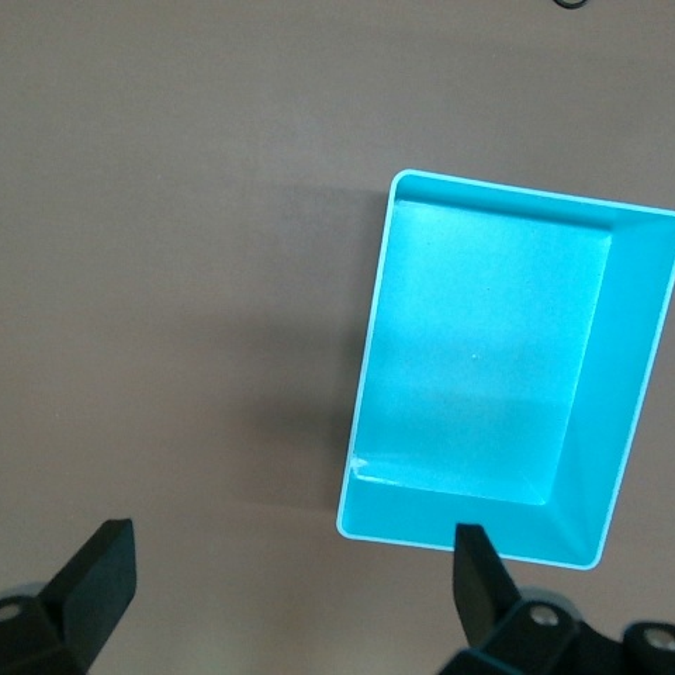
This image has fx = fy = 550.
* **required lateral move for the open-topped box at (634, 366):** right
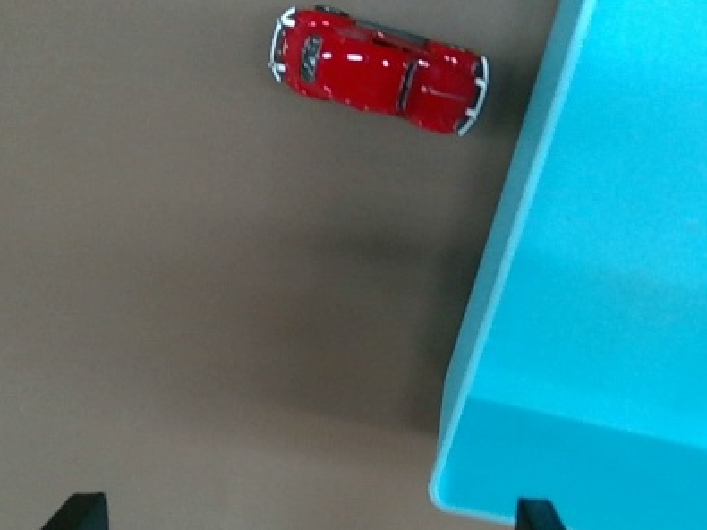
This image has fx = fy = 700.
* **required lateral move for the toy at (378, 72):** right
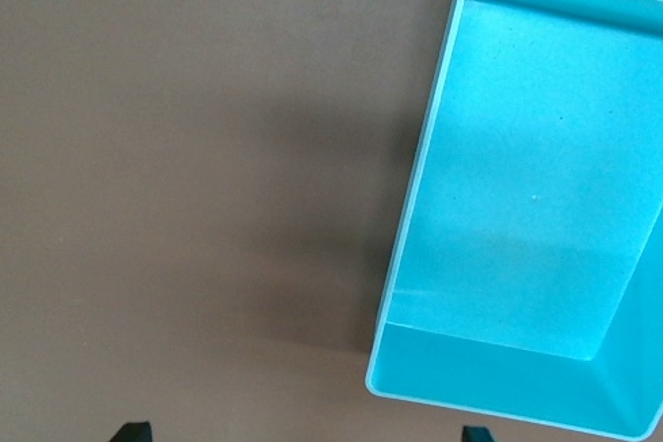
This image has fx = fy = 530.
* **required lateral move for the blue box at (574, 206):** right
